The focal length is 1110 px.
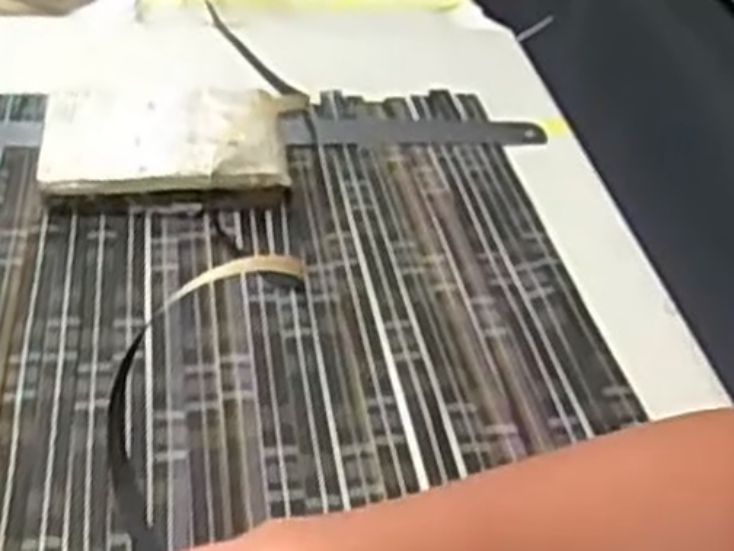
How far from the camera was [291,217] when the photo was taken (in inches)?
26.59

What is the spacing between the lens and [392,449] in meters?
0.515

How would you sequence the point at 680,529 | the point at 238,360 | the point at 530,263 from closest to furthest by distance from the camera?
the point at 680,529, the point at 238,360, the point at 530,263

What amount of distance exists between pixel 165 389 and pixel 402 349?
12.2 centimetres

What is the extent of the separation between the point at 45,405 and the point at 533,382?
0.235 m

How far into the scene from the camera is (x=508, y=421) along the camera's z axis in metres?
0.531

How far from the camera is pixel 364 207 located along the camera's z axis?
69.0 cm

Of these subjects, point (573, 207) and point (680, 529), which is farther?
point (573, 207)

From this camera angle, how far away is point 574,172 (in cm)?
72.7

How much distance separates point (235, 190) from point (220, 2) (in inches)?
14.65

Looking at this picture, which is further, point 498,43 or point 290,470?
point 498,43

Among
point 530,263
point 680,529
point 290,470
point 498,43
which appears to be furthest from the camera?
point 498,43

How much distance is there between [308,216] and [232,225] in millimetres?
46

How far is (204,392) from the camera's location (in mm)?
540

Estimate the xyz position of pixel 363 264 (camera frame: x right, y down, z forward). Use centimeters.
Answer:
(-0.2, -0.6, 63.2)

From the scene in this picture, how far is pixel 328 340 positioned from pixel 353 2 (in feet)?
1.687

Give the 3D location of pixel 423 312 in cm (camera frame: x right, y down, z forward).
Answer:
(3.1, 2.0, 60.7)

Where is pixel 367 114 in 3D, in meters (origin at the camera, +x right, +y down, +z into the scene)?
(0.001, -0.112, 0.773)

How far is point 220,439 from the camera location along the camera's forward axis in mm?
512

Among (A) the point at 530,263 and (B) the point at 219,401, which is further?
(A) the point at 530,263

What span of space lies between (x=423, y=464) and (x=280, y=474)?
0.214ft

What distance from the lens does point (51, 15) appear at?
883 mm

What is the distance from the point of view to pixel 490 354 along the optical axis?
1.897ft
